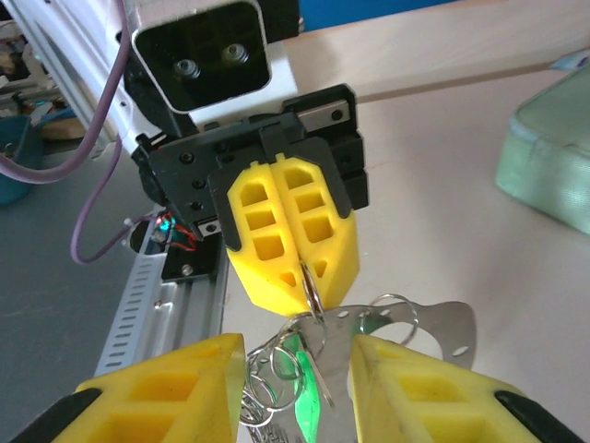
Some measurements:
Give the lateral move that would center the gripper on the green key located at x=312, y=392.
Right 0.5 centimeters
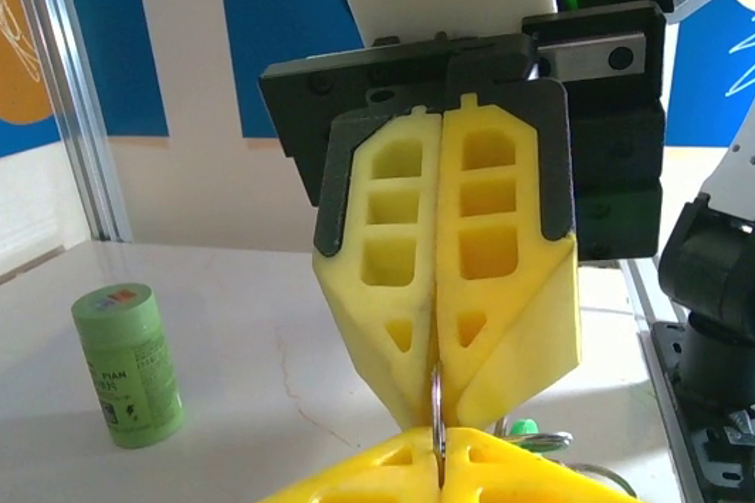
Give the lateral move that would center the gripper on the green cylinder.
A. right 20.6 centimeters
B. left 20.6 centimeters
B
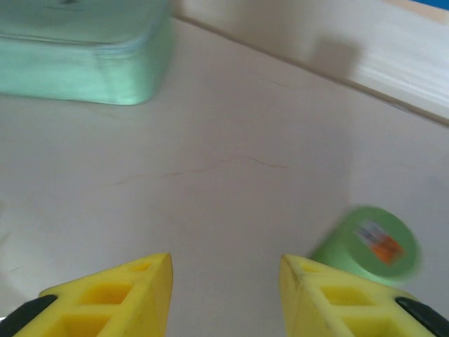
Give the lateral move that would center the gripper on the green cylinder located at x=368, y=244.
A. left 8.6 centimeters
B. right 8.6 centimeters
B
